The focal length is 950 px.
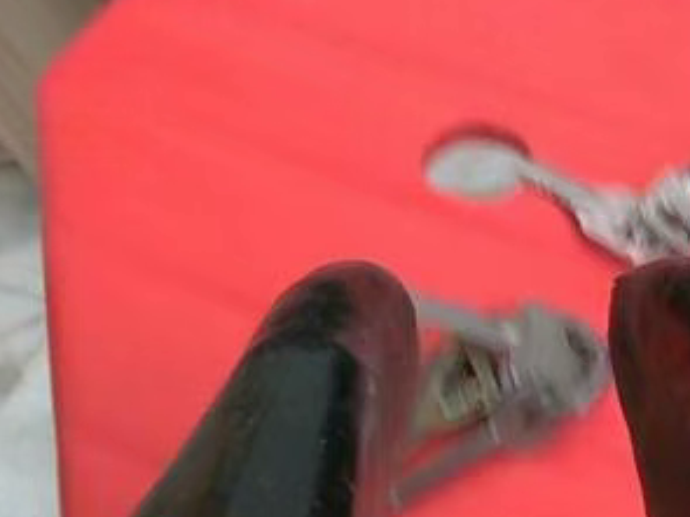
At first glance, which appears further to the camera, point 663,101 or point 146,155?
point 146,155

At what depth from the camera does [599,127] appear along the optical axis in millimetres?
252

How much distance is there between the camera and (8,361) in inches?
33.21

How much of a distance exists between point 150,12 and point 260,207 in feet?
0.34

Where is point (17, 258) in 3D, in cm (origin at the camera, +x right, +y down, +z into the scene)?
(-29.8, 0.0, 90.7)

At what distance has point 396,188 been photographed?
0.26m

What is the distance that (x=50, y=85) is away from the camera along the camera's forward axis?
321 mm

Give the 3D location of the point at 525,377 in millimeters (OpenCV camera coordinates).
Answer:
(41, 27, 211)

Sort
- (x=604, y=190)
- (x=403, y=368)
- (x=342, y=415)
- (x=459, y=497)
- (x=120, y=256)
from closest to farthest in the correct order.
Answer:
(x=342, y=415), (x=403, y=368), (x=459, y=497), (x=604, y=190), (x=120, y=256)

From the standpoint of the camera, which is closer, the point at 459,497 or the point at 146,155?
the point at 459,497

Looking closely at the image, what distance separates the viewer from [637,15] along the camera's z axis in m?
0.28

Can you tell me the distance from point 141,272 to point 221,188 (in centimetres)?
3.3

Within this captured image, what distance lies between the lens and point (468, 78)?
0.28 meters

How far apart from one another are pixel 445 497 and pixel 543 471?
0.073ft

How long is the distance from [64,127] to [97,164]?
23 mm

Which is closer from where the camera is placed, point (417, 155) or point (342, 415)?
point (342, 415)

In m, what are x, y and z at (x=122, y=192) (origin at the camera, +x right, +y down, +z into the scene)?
(-0.064, -0.019, 0.283)

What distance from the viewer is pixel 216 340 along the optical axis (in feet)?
0.80

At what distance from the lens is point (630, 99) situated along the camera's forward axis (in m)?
0.26

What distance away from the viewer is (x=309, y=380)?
0.07 meters

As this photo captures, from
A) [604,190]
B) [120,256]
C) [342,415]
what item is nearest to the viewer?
[342,415]

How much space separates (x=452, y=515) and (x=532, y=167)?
99 millimetres

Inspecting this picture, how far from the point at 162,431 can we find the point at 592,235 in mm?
116
